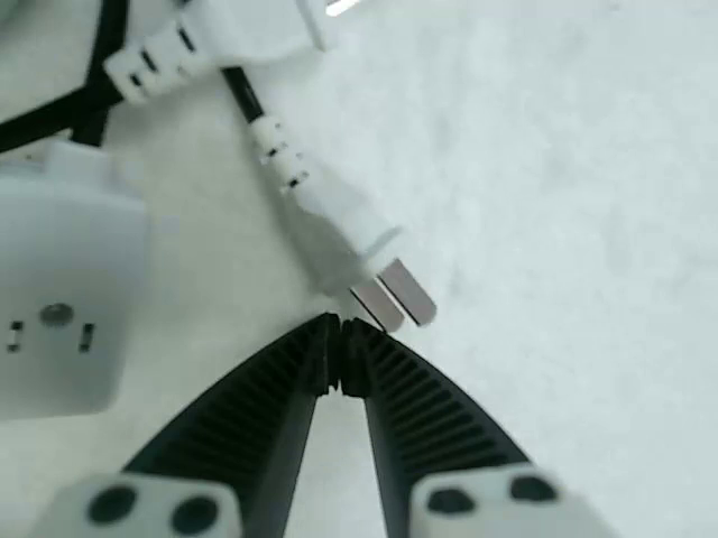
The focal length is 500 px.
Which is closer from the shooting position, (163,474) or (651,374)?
(163,474)

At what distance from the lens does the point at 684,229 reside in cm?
12.1

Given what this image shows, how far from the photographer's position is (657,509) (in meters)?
0.151

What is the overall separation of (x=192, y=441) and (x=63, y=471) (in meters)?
0.084

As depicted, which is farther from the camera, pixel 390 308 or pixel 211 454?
pixel 390 308

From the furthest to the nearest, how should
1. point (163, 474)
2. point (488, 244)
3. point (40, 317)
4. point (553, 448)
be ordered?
point (553, 448), point (488, 244), point (40, 317), point (163, 474)

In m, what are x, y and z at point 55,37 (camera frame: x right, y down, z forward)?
(-0.065, -0.047, 0.103)

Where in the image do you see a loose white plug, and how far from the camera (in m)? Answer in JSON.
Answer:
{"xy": [336, 219], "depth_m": 0.103}

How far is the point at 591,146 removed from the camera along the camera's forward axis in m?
0.114

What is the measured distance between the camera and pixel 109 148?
11.1cm

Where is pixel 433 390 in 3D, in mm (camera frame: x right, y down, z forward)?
(12, 24, 101)

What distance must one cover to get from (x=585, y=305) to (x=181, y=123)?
0.104 meters

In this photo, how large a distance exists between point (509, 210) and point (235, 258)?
0.216 ft

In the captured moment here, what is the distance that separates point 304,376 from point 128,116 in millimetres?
67

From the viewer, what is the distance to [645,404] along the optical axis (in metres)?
0.137

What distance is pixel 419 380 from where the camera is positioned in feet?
0.341

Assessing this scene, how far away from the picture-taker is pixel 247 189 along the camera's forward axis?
4.53 inches

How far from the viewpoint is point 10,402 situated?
0.102 metres

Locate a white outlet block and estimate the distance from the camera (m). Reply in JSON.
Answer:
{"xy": [63, 293], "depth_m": 0.099}
